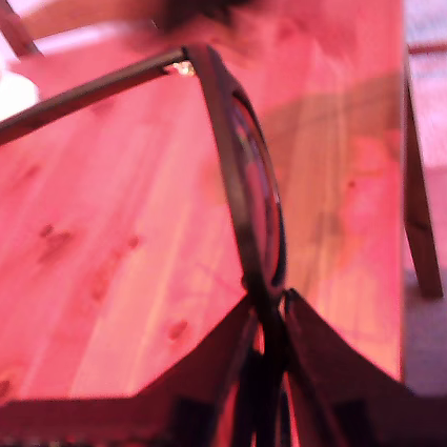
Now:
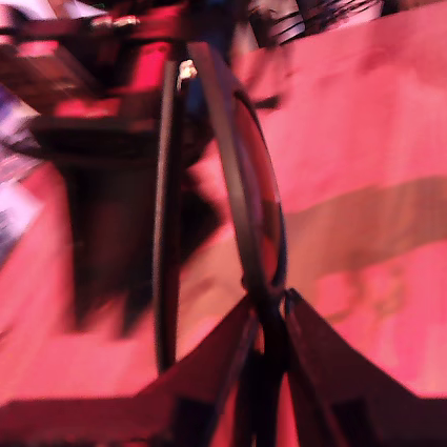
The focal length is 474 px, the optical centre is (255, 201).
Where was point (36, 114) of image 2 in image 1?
moved
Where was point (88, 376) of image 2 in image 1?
[26, 329]
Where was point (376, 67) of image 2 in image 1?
[290, 34]
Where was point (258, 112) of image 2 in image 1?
hidden
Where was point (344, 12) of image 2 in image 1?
out of view
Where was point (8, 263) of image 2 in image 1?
out of view
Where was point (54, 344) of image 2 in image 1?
out of view
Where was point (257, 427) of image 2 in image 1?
on the gripper
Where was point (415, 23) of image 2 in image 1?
out of view
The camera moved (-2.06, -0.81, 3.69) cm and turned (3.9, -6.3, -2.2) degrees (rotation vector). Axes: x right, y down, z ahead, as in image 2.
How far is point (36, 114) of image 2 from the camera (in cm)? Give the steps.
Same point in image 1: it moved, so can't triangulate
Depth by eye ≈ 19.7 cm
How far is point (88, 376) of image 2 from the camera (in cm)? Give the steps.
Same point in image 1: (26, 329)
Lens distortion: small
With the camera's turn undone = (26, 329) rotated by (-3.9, 6.3, 2.2) degrees = (78, 350)
Parallax in y = 350 - 376 = -26 px
Pixels from centre = 350 - 201 = 149 px
Depth = (focal length × move down - pixels from centre × move ahead) / parallax = (474 × (-0.81) - 149 × 3.69) / (-26) = (-383.94 - 549.81) / (-26) = -933.75 / (-26) = 35.9 cm
